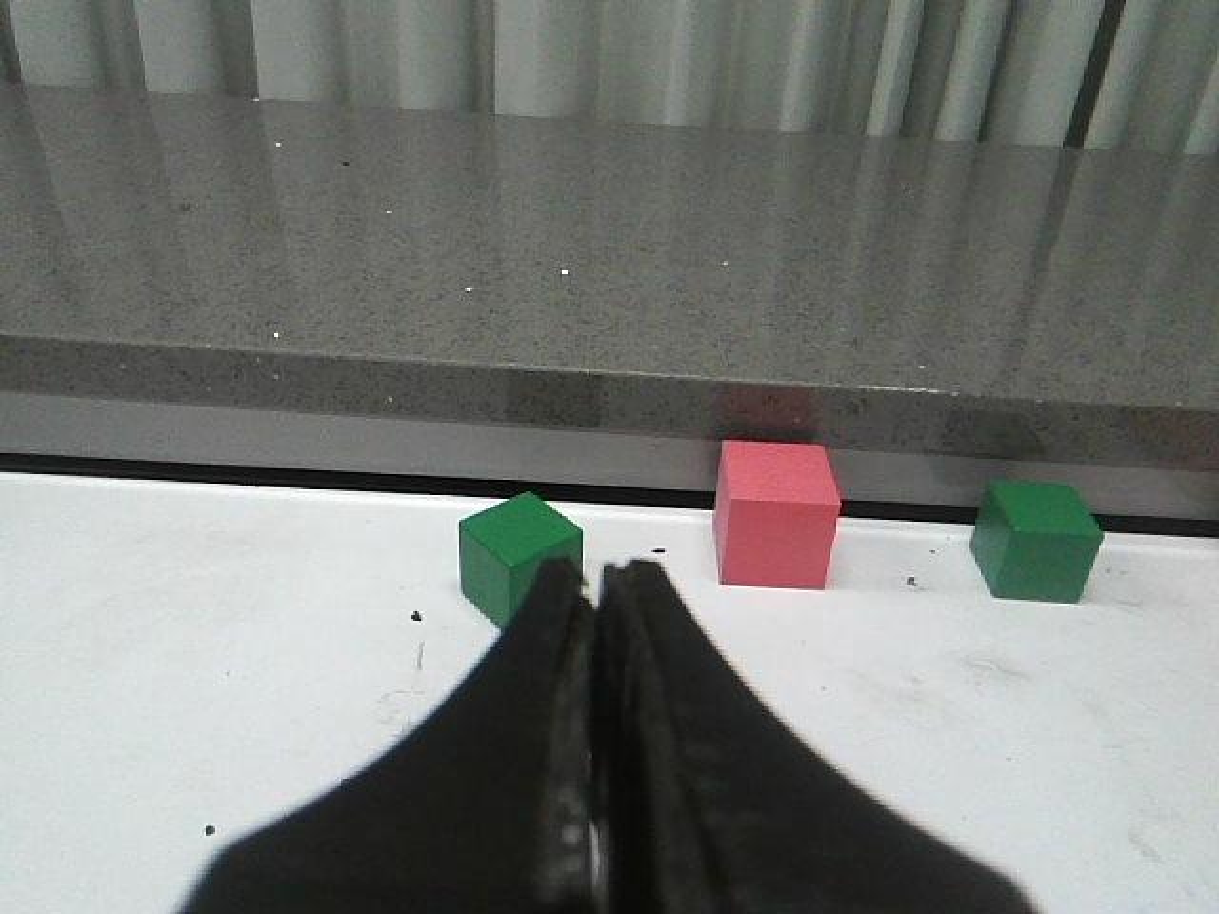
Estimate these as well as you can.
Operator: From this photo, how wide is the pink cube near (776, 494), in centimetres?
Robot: 6.6 centimetres
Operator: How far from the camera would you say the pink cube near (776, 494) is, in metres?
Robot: 0.502 metres
